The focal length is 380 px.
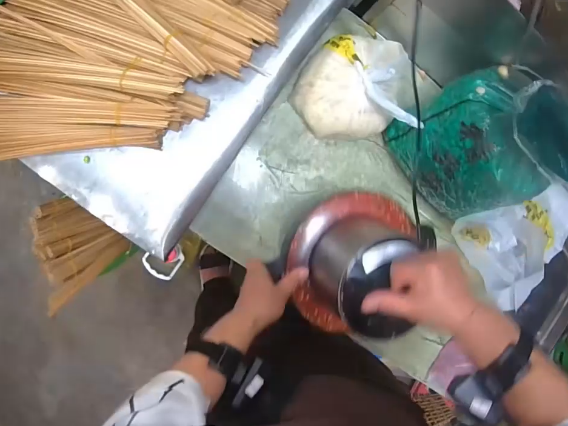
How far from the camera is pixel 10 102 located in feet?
1.548

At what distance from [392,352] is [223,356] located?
1.865 ft

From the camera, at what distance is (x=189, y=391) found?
348 mm

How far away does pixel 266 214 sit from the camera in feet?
2.328

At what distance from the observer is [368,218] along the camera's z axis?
0.574 m

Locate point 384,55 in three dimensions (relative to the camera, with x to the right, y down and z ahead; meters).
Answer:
(0.201, -0.301, 0.660)

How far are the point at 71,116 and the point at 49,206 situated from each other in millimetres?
430

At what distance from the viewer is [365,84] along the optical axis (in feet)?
2.009

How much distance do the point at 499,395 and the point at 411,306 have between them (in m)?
0.142

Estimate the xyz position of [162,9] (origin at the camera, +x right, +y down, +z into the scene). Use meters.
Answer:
(-0.174, -0.312, 0.486)

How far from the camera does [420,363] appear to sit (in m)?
0.821

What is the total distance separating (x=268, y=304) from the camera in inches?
18.32

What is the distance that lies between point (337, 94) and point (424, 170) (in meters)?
0.202

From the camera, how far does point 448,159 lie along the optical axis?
0.562m

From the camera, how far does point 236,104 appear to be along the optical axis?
0.574 m

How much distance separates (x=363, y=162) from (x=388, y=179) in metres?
0.066

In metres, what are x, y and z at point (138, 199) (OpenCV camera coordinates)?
(-0.223, -0.022, 0.548)
